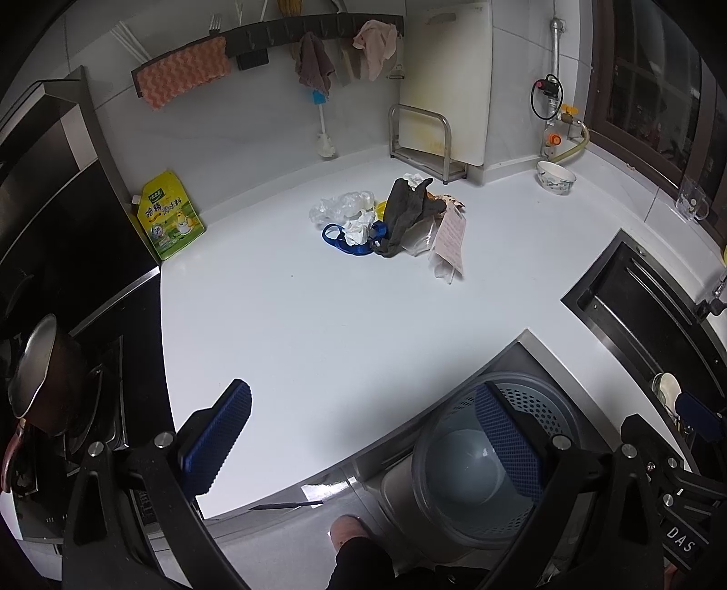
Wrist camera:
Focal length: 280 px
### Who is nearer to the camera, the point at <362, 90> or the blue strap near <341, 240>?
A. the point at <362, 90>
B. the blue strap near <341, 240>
B

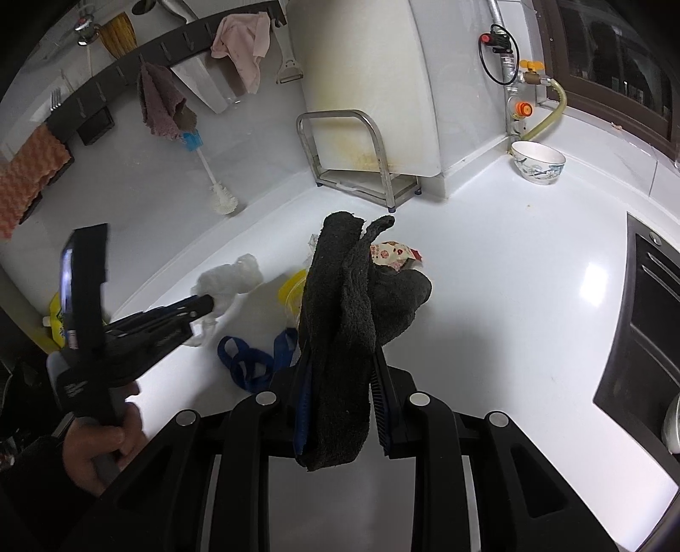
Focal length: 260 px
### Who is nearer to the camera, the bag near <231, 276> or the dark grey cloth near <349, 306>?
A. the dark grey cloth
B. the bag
A

